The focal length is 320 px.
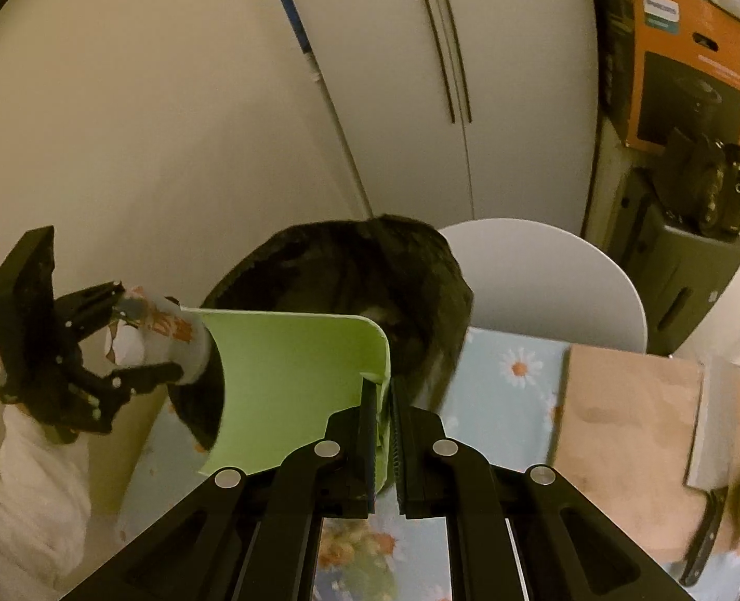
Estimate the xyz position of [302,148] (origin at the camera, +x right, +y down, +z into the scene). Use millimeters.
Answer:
(-185, -416, 795)

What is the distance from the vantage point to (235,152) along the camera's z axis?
598mm

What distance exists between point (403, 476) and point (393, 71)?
1.201m

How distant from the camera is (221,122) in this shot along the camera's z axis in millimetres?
547

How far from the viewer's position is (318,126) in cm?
103.7

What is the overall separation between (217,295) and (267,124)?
0.562m

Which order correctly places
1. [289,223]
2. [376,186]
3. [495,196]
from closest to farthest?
[289,223] → [495,196] → [376,186]

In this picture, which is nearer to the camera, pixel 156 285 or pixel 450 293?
pixel 450 293

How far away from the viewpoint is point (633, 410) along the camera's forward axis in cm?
24.9

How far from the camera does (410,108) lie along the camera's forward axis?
3.347 ft

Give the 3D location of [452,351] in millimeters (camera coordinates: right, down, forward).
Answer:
(57, 35, 215)

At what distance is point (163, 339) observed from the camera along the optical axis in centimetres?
17.8

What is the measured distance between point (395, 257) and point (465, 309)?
0.218ft

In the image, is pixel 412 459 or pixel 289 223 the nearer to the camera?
pixel 412 459

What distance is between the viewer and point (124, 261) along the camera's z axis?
0.418m

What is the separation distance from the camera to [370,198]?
58.33 inches

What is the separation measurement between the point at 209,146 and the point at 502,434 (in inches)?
27.39
